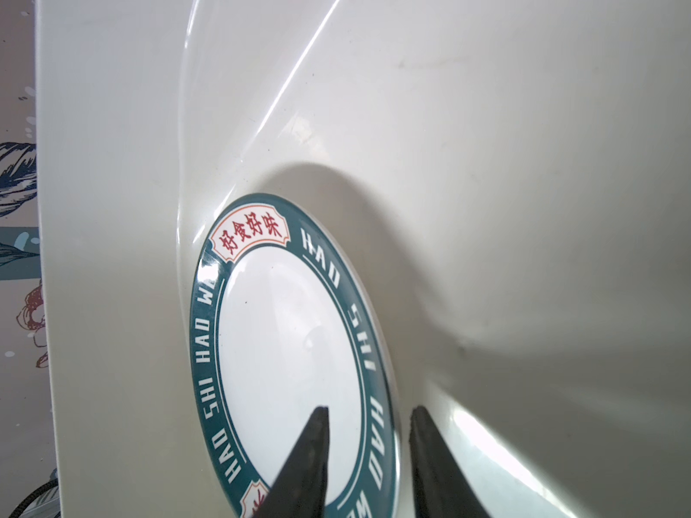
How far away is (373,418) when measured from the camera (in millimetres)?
112

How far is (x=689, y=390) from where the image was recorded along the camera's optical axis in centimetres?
6.0

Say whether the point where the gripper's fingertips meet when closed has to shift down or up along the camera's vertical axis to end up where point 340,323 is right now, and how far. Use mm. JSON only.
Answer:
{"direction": "up", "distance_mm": 23}

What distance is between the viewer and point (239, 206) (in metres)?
0.161

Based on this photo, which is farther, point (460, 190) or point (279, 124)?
point (279, 124)

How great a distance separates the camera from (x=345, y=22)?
0.117 m

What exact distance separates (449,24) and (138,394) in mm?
270

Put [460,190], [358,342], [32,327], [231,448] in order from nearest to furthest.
1. [460,190]
2. [358,342]
3. [231,448]
4. [32,327]

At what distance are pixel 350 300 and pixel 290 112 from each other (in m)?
0.098

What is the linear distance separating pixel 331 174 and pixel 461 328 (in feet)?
0.270

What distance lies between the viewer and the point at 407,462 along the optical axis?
0.378ft

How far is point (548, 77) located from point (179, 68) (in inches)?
6.00

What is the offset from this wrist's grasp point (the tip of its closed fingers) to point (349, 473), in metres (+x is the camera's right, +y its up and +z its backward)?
(-0.005, -0.037, -0.032)

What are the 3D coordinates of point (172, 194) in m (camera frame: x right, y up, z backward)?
(-0.118, 0.042, -0.211)

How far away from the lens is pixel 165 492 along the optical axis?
0.206 metres

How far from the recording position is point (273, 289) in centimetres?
16.0

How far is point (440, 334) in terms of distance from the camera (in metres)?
0.102

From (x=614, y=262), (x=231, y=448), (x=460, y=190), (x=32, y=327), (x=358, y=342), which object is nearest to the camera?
(x=614, y=262)

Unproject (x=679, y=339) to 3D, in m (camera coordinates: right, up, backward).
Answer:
(0.076, -0.017, -0.060)

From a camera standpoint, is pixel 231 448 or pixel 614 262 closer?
pixel 614 262

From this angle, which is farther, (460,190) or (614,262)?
(460,190)

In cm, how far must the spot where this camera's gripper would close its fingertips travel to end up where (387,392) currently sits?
1.3

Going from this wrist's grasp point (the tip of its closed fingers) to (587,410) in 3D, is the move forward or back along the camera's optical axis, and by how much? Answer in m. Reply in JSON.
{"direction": "back", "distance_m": 0.021}

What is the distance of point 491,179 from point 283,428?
0.498 feet

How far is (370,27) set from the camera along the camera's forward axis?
10.9 cm

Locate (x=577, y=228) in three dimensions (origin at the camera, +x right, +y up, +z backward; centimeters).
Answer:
(6.0, 0.8, -7.1)

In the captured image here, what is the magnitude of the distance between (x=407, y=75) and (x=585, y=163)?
6.2 centimetres
